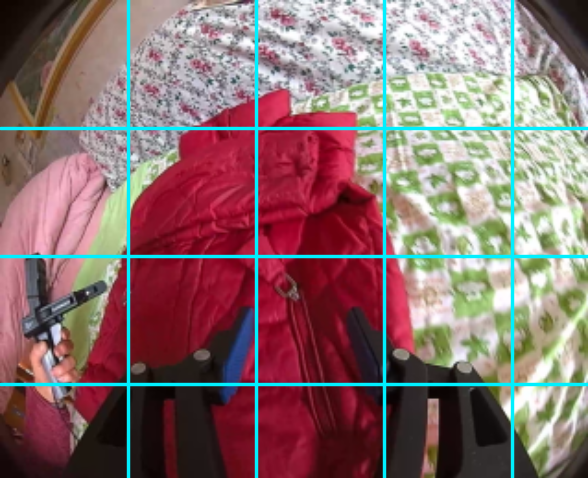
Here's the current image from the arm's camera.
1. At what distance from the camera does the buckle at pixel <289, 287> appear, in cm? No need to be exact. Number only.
20
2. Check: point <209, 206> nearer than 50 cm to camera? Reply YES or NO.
YES
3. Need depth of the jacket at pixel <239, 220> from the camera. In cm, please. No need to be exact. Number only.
27
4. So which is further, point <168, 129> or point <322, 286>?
point <168, 129>
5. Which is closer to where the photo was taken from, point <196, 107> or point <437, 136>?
point <437, 136>
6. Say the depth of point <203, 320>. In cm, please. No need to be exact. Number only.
22
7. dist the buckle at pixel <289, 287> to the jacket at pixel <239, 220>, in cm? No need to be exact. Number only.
11
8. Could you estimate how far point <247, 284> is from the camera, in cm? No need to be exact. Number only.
22
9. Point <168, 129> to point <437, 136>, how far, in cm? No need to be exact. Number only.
60
